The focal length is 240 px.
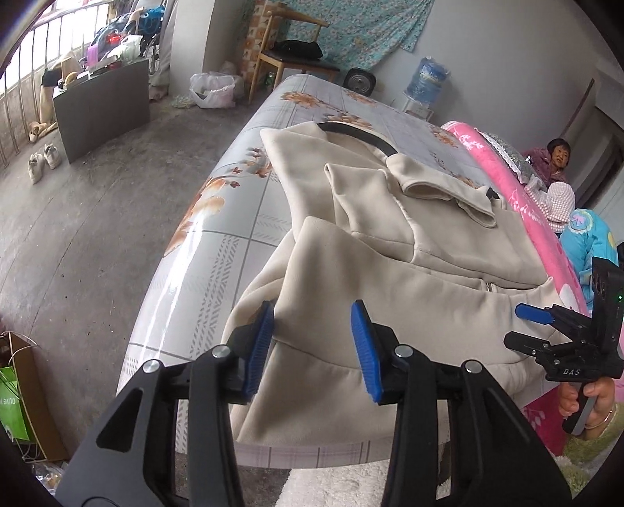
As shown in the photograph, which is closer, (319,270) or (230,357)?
(230,357)

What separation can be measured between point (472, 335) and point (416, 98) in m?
1.966

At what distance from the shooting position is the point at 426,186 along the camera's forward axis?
0.275 meters

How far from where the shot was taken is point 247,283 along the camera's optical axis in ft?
0.522

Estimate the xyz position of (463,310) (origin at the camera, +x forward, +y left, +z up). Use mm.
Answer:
(191, -143, -59)

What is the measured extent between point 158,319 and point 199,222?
0.087 m

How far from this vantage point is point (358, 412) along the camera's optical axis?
111 mm

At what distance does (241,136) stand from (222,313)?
243 mm

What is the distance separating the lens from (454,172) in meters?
0.438

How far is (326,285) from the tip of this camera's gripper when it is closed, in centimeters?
2.5

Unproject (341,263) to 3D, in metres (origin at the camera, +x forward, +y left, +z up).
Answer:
(0.162, -0.019, -0.010)

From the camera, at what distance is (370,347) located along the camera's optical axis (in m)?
0.082

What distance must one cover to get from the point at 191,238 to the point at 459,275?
0.798 ft

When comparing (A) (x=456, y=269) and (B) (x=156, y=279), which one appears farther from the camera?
(A) (x=456, y=269)

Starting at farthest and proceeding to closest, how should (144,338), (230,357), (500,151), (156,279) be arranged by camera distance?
(500,151), (156,279), (144,338), (230,357)

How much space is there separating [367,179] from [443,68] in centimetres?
188.7

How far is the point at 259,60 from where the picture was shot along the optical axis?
1133 millimetres

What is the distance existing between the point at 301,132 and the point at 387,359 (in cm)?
27.6

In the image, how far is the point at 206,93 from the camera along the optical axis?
1.146m

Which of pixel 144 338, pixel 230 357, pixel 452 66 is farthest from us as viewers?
pixel 452 66

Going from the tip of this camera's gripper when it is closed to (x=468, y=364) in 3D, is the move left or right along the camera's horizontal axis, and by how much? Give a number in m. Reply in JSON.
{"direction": "right", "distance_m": 0.055}

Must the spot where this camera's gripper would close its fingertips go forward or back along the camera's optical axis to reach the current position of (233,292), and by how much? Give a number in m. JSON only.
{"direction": "forward", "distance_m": 0.022}

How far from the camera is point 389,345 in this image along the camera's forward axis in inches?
3.26

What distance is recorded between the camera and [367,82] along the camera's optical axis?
148.4 centimetres

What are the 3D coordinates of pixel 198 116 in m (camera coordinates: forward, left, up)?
(1.138, 0.677, 0.777)

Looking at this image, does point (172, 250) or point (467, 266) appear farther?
point (467, 266)

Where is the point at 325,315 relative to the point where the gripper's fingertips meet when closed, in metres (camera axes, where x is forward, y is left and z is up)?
(0.011, -0.007, -0.006)
